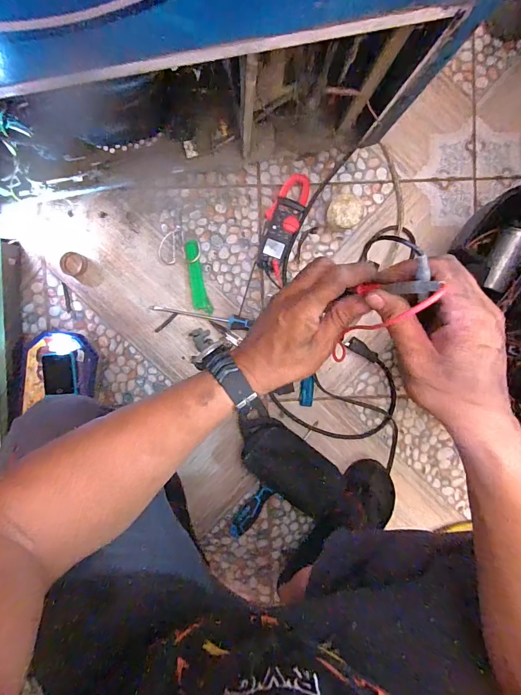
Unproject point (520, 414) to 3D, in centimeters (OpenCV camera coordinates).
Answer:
(46.1, 11.6, 67.1)

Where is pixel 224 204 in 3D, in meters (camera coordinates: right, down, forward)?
(-0.069, -0.264, 0.634)

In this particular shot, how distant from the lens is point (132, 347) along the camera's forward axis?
654 mm

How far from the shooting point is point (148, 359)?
2.162 ft

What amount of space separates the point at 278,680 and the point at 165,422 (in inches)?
7.00

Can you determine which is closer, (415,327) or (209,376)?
(415,327)

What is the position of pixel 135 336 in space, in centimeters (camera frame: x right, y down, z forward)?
(-23.7, -2.1, 65.3)

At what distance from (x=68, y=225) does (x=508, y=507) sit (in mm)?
713

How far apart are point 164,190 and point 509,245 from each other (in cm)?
58.8

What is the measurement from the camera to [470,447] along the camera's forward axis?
0.269m

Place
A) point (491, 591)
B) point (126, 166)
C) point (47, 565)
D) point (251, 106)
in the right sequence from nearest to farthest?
point (47, 565)
point (491, 591)
point (251, 106)
point (126, 166)

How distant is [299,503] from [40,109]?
0.768 m

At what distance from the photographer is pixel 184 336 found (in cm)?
65.5

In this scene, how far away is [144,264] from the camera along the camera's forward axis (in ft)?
2.083

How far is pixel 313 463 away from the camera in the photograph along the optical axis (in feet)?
2.266

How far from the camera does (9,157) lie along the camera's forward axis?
1.565 ft

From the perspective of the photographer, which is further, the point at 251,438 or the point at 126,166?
the point at 251,438

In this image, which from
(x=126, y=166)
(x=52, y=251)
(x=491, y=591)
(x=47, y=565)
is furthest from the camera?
(x=52, y=251)

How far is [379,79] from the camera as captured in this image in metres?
0.405

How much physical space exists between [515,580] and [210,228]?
0.592 m

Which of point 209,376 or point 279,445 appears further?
point 279,445

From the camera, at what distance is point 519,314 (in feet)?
2.164

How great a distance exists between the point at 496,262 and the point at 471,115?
0.946ft
